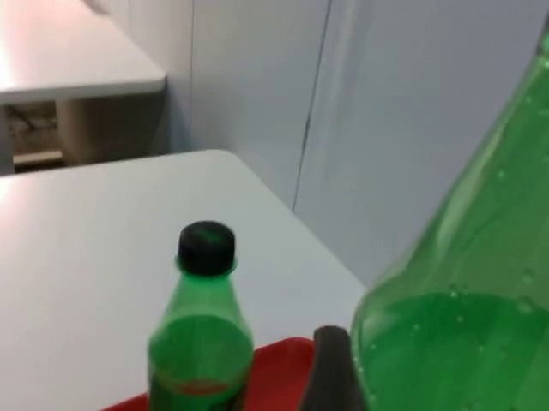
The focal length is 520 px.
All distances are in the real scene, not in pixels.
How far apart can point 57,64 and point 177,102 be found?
261mm

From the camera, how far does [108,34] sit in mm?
1281

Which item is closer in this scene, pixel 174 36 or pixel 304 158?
pixel 304 158

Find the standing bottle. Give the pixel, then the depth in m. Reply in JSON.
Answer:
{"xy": [202, 343], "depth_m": 0.282}

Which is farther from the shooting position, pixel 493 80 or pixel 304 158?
pixel 304 158

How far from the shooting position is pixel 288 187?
2.417ft

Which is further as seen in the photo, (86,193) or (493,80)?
(86,193)

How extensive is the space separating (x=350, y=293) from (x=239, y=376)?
12.83 inches

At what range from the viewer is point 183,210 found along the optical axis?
2.323ft

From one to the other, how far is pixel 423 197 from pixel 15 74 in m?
0.85

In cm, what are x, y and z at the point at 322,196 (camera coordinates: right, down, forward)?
(6.3, -3.1, 66.7)

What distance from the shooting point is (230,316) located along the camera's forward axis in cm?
28.8

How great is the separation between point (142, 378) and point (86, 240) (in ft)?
0.72

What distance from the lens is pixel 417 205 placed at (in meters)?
0.52

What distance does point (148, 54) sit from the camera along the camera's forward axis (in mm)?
1166

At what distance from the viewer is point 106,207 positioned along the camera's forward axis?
692 mm

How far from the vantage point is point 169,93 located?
3.588 ft

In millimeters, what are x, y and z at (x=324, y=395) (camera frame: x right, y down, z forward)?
(8, 28, 83)
